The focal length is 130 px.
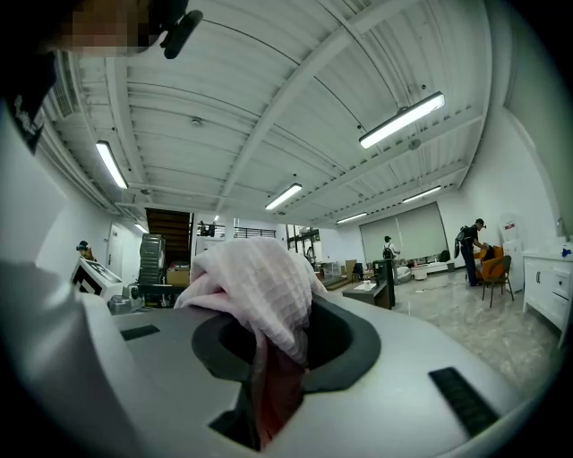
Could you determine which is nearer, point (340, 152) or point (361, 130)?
point (361, 130)

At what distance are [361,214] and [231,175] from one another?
4.275 m

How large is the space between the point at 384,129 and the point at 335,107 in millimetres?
641

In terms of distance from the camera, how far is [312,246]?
590.3 cm

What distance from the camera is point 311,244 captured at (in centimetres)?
591.2

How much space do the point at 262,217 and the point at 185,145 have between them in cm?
320.5

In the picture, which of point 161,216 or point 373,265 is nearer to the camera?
point 373,265

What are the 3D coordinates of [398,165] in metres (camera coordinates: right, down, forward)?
(2.397, -1.299, 2.290)

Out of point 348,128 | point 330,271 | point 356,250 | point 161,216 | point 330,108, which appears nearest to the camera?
point 330,108

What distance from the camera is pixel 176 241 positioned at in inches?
156.81

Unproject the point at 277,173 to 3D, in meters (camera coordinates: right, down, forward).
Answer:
(-0.194, -1.039, 2.632)

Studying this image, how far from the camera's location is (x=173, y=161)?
1.882 meters

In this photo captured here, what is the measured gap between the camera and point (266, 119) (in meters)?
1.288

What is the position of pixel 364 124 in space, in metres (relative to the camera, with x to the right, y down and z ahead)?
(1.092, -1.414, 1.496)

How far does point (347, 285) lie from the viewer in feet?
16.413

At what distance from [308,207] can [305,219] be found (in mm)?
846

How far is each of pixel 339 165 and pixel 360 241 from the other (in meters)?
3.987

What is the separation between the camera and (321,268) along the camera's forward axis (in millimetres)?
6018

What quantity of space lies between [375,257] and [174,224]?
25.247 ft

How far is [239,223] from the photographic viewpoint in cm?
521.8

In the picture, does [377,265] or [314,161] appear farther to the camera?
[377,265]

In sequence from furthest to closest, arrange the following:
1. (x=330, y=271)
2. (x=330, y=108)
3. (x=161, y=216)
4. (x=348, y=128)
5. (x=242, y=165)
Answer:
(x=330, y=271) → (x=161, y=216) → (x=242, y=165) → (x=348, y=128) → (x=330, y=108)

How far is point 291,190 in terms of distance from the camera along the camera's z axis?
2586 millimetres
